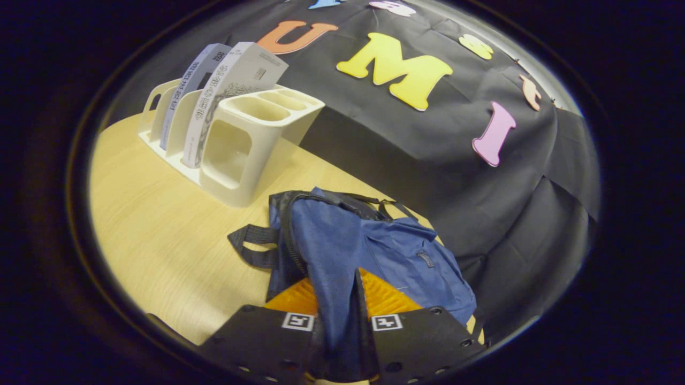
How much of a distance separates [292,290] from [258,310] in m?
0.036

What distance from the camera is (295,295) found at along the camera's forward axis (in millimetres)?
97

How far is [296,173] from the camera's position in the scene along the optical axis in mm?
399

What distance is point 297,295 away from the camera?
0.321ft

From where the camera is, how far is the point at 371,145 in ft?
1.783

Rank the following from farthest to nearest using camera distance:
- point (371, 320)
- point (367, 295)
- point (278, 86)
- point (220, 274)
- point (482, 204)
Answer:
point (482, 204) → point (278, 86) → point (220, 274) → point (367, 295) → point (371, 320)

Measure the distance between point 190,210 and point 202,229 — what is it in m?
0.039

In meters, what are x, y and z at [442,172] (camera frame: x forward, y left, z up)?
(0.552, -0.376, 0.150)

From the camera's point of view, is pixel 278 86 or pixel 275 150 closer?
pixel 275 150

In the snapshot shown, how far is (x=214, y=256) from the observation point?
0.150 meters

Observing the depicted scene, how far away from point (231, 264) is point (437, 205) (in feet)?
2.344

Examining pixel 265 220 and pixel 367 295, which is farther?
pixel 265 220

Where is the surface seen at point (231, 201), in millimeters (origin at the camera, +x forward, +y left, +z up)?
(216, 153, 12)

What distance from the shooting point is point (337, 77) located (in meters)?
0.438

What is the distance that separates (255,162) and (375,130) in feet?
1.463

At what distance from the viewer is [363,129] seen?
0.517 m

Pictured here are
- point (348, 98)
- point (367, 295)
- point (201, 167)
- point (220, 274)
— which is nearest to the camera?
point (367, 295)

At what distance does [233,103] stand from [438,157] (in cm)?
60.8

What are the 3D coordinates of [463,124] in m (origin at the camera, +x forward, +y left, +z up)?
(0.436, -0.441, 0.341)

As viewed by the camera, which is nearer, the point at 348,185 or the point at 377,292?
the point at 377,292

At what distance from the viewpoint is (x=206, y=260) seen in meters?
0.140

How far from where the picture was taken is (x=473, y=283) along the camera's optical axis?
0.591 meters

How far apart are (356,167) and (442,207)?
404 millimetres
